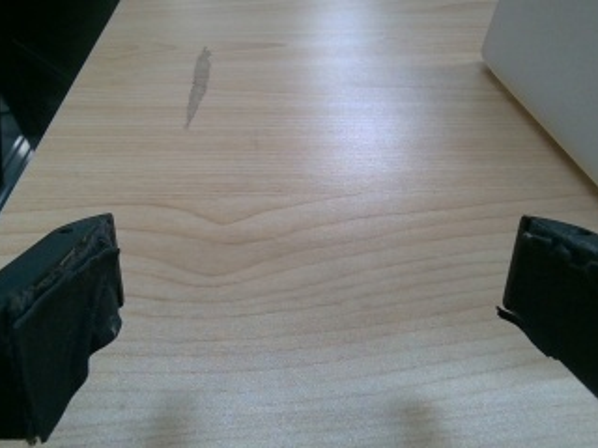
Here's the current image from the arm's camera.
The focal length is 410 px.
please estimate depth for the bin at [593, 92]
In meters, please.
~0.176 meters
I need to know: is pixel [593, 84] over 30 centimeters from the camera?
no
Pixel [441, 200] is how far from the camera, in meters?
~0.174 meters
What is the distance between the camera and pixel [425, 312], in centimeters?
~13.6 centimeters
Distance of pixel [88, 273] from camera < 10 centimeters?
yes
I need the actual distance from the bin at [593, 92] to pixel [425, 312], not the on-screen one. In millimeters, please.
~123 millimeters
